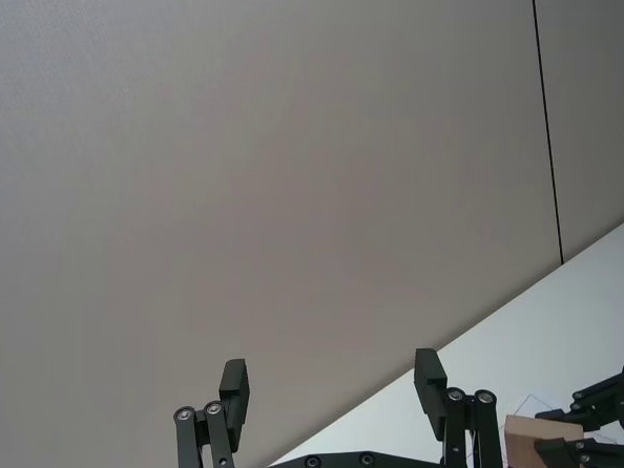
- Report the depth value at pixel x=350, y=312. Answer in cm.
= 39.4
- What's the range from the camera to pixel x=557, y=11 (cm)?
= 47.5
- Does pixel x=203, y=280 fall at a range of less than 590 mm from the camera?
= Yep
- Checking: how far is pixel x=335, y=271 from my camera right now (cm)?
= 38.0
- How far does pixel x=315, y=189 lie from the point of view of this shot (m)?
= 0.357
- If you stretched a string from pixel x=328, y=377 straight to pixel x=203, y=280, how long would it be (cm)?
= 15.7
